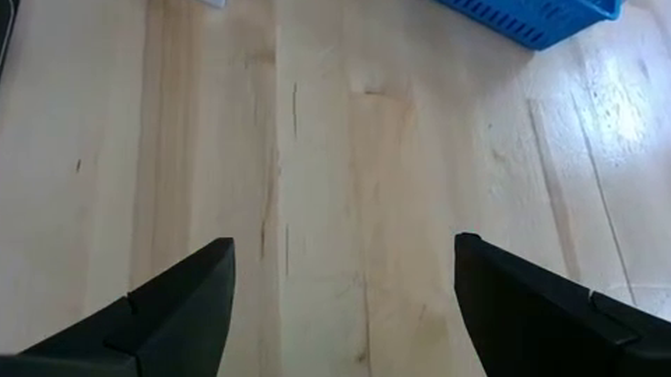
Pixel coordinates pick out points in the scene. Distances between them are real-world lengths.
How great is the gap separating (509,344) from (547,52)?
12.77 inches

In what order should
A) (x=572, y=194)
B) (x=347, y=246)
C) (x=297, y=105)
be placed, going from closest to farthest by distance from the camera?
1. (x=347, y=246)
2. (x=297, y=105)
3. (x=572, y=194)

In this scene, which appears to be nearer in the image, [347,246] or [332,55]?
[347,246]

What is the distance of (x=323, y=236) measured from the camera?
24.3 cm

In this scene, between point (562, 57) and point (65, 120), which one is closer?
point (65, 120)

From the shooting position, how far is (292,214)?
24.1 cm

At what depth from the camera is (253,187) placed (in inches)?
9.44

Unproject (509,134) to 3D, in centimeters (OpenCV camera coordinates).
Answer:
(11.6, -3.6, 30.9)

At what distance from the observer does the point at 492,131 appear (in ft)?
1.002

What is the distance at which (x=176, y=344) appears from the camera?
6.9 cm

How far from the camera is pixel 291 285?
0.228 metres

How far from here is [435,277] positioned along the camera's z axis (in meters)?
0.256

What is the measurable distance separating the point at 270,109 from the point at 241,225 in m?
0.071

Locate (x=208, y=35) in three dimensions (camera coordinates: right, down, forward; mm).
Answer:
(-75, -90, 263)

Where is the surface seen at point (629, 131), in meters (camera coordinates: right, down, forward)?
(0.219, -0.042, 0.347)

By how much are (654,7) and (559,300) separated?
1.524 ft

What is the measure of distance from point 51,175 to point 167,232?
0.061 metres

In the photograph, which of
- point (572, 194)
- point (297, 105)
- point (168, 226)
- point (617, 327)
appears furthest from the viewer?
point (572, 194)

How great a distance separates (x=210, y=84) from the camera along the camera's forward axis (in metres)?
0.252

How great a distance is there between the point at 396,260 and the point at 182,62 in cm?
16.3

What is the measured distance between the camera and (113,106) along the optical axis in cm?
23.0

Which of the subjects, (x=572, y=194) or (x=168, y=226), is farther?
(x=572, y=194)

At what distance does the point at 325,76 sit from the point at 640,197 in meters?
0.237
